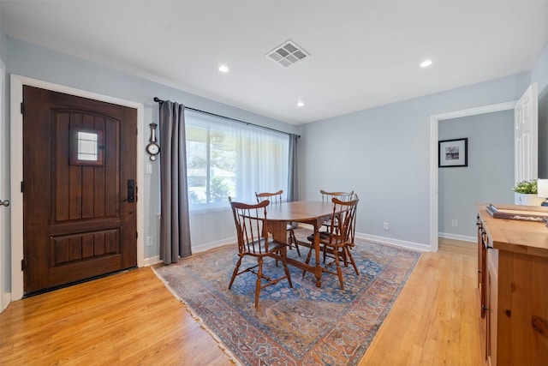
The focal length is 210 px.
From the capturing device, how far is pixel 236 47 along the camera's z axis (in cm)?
208

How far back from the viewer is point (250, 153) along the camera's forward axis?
13.1 feet

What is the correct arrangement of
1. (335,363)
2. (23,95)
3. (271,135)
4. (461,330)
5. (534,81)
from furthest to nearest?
(271,135), (534,81), (23,95), (461,330), (335,363)

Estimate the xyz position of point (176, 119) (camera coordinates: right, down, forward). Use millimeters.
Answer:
(-1332, -869, 2875)

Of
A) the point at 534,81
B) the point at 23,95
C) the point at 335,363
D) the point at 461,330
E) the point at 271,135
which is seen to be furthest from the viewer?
the point at 271,135

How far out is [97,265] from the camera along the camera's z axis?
2.37 m

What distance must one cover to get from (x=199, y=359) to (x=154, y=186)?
214cm

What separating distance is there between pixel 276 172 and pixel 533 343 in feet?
13.1

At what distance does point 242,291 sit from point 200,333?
0.59 m

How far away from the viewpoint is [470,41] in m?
1.98

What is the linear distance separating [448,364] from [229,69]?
320cm

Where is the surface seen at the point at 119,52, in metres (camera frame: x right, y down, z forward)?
(-1.60, -1.35, 2.18)

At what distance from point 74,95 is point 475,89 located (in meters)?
4.96

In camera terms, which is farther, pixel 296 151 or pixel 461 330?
pixel 296 151

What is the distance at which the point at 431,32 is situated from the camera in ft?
6.06

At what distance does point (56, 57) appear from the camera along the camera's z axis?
2.14 m

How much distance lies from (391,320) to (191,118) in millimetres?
3358

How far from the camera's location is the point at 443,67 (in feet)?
8.01

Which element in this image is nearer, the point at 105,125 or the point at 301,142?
the point at 105,125

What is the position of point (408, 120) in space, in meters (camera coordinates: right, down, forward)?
(2.23, -1.03, 3.46)

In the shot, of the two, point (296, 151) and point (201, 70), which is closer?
point (201, 70)

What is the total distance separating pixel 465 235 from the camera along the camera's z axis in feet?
12.6

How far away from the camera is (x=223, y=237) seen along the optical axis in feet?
11.8
